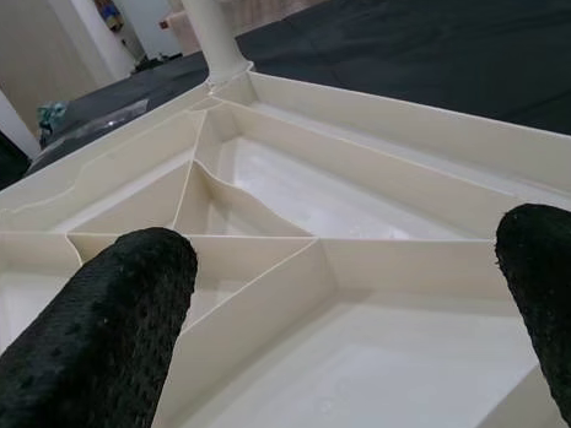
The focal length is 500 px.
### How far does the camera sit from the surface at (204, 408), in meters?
0.21 m.

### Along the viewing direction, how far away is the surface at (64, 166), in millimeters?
441 mm.

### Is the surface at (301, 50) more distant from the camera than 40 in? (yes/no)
No.

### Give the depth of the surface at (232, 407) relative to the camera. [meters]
0.20 m.

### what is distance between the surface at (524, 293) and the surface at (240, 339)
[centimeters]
15 cm.

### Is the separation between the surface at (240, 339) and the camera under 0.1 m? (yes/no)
No.

